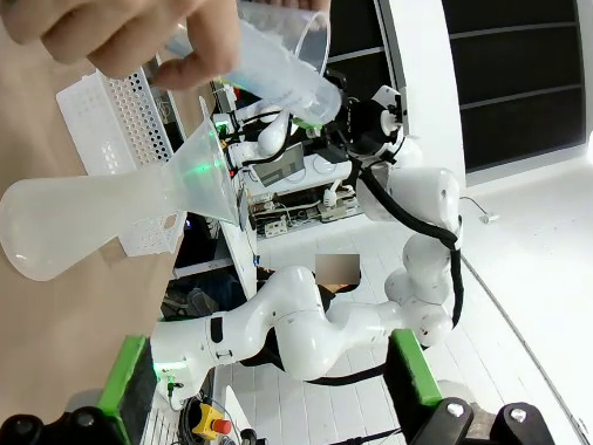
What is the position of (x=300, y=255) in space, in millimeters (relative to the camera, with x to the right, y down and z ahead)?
(47, 369, 4679)

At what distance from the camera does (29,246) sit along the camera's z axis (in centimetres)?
36.2

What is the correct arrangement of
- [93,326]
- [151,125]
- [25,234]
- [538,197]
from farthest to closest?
1. [538,197]
2. [151,125]
3. [93,326]
4. [25,234]

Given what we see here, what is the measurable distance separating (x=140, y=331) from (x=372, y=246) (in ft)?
13.246

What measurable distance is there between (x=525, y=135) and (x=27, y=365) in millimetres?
5693

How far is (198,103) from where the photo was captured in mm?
2064

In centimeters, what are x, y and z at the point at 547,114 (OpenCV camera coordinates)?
(328.9, -140.2, 473.8)

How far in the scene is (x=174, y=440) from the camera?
85.3cm

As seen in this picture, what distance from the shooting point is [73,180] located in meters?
0.346

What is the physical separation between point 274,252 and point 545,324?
118.13 inches

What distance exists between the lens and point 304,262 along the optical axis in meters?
4.552

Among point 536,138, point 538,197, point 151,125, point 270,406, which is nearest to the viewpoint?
point 151,125

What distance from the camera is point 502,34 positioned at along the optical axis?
13.691 feet

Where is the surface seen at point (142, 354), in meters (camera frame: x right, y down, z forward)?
(-0.051, 0.044, 0.130)

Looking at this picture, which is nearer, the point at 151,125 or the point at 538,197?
the point at 151,125

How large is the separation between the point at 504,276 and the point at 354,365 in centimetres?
159.0

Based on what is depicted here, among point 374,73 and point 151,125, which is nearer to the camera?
point 151,125

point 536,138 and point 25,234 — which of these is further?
point 536,138

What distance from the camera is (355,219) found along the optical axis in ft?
16.408

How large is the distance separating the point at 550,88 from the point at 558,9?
1033 mm

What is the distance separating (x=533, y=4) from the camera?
4.010 meters

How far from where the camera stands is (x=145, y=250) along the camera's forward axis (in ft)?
1.984

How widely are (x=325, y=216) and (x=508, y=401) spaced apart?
10.043 ft
